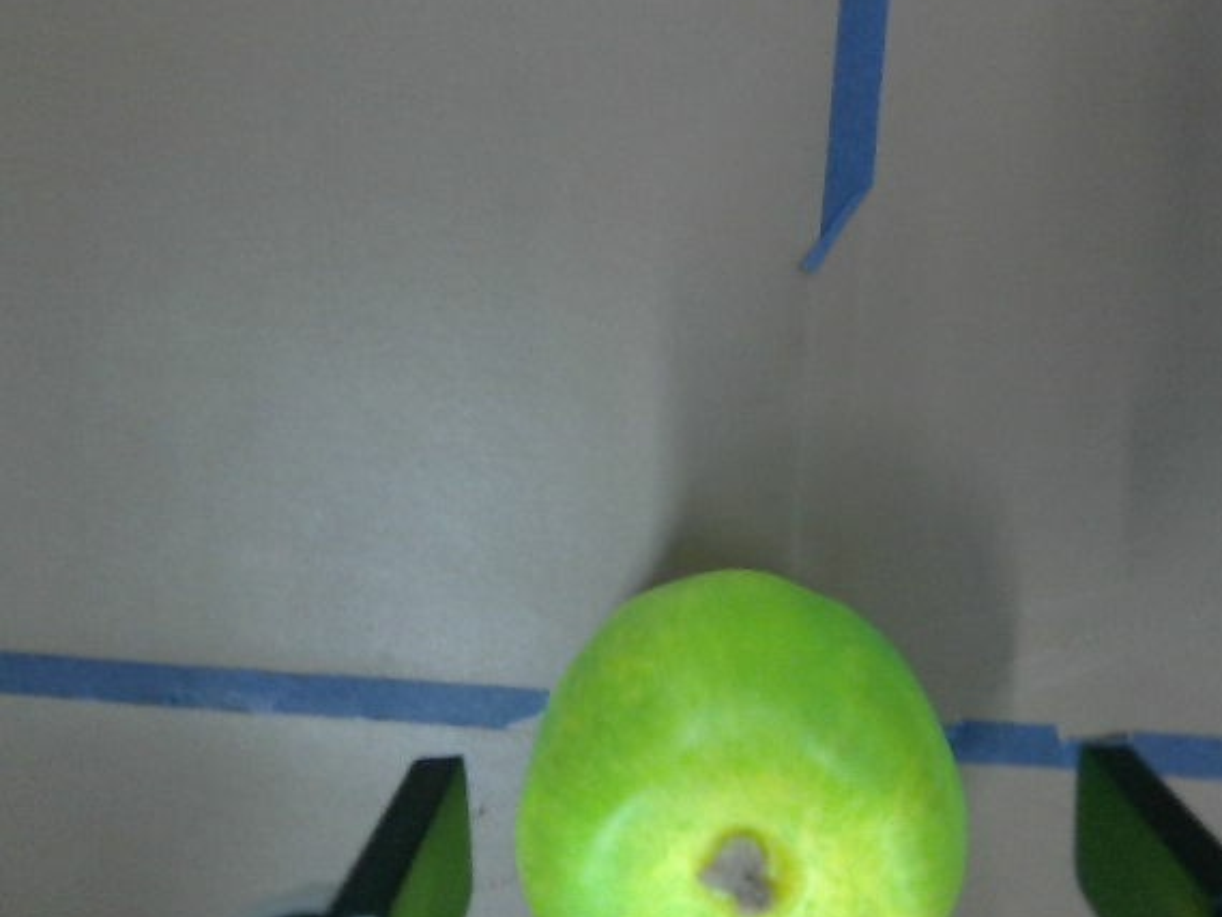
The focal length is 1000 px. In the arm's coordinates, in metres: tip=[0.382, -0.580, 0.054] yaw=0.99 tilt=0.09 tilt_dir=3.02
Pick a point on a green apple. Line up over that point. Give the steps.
Green apple: pixel (744, 754)
Where the gripper would land: (765, 771)
Gap right in the image ~ -0.003 m
Gap up in the image ~ 0.005 m
Image right, in the arm's axes = (cos(yaw), sin(yaw)) = (cos(0.99), sin(0.99)) = (0.549, 0.836)
Image up, in the arm's axes = (-sin(yaw), cos(yaw)) = (-0.836, 0.549)
Move = gap right * image right + gap up * image up = -0.003 * (0.549, 0.836) + 0.005 * (-0.836, 0.549) = (-0.006, 0.000) m
Target = tip + move = (0.382, -0.580) + (-0.006, 0.000) = (0.376, -0.580) m
Length of the move = sqrt((-0.006)**2 + 0.000**2) = 0.006 m
Lined up before the move (within 0.02 m)? 0.006 < 0.02, so yes
